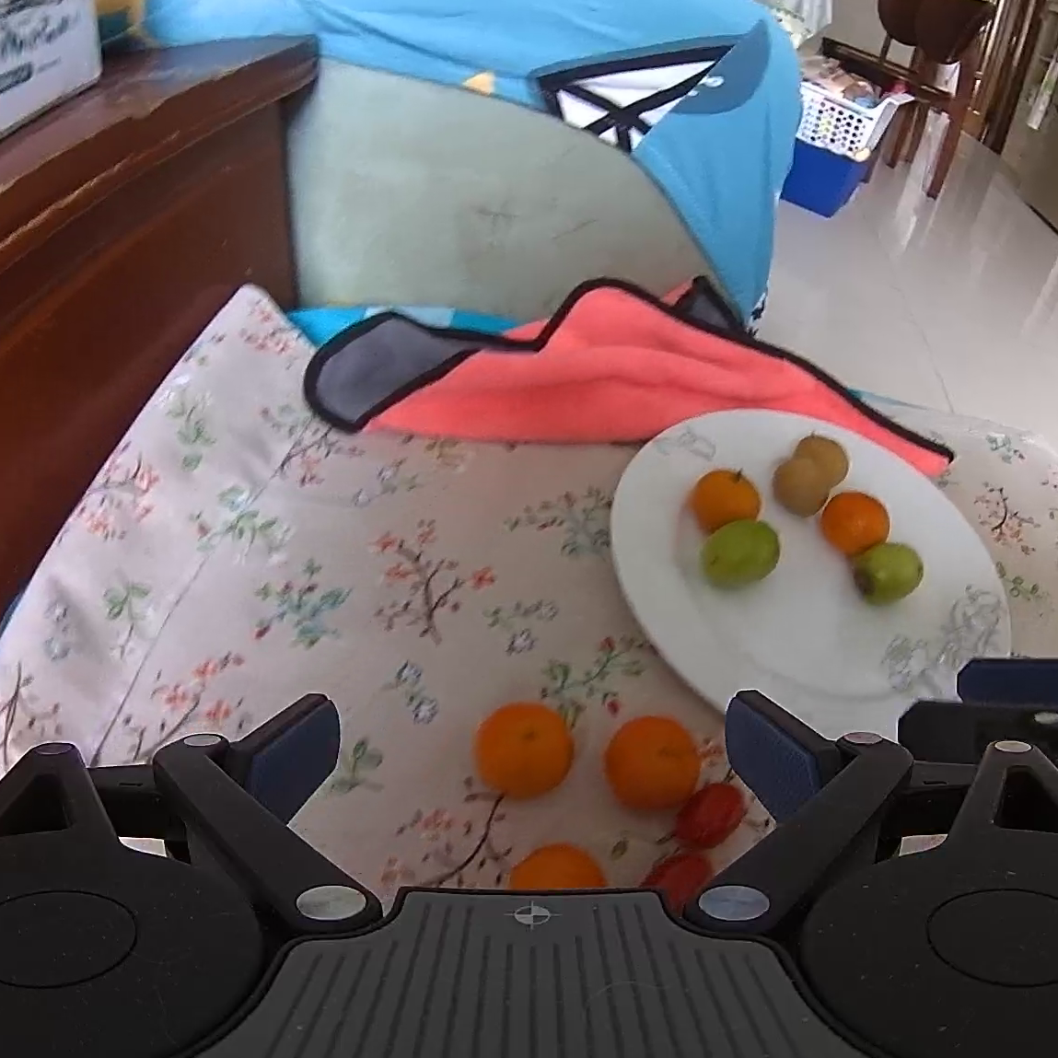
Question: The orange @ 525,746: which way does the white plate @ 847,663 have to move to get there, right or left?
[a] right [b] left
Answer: b

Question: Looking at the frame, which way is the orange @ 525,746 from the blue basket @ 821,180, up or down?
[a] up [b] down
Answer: b

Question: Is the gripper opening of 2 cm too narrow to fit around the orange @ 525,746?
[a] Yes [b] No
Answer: a

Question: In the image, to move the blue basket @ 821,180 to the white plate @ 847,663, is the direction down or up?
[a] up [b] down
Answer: b

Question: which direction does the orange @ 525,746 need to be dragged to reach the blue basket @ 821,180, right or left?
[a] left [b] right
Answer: b

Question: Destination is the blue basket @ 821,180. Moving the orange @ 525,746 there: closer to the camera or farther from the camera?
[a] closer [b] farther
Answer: b

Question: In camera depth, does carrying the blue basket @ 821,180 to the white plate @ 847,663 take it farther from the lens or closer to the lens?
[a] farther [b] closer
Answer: b

